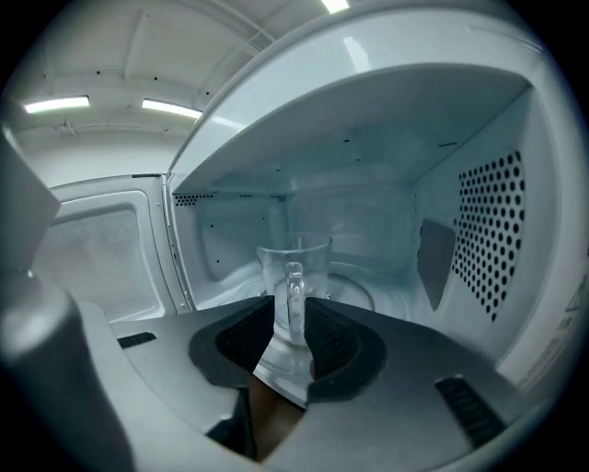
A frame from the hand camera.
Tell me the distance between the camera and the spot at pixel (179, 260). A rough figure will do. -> 17 cm, roughly.
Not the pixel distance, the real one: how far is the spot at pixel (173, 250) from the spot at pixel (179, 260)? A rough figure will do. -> It comes to 2 cm.
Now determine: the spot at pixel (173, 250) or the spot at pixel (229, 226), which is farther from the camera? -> The spot at pixel (229, 226) lies farther out.
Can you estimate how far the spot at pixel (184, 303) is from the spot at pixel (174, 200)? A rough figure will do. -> About 16 cm.
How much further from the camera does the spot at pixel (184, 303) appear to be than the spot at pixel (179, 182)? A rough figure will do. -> 3 cm more distance.
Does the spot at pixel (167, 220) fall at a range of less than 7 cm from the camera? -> No
